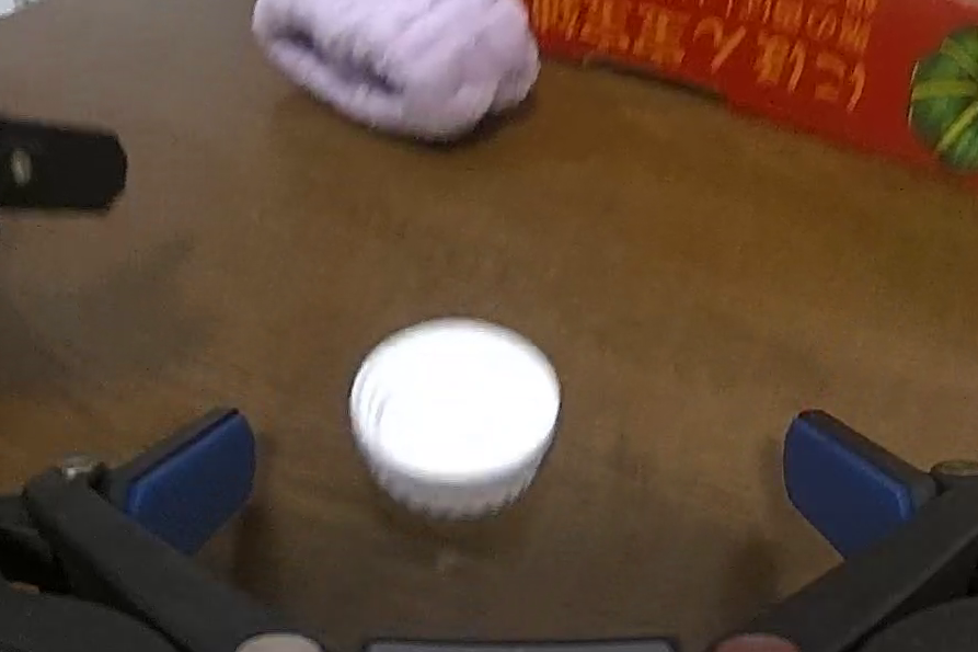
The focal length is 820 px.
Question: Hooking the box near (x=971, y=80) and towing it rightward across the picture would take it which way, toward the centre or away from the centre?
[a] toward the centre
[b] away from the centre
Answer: [b] away from the centre

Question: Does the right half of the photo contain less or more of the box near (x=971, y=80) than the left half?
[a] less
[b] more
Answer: [b] more

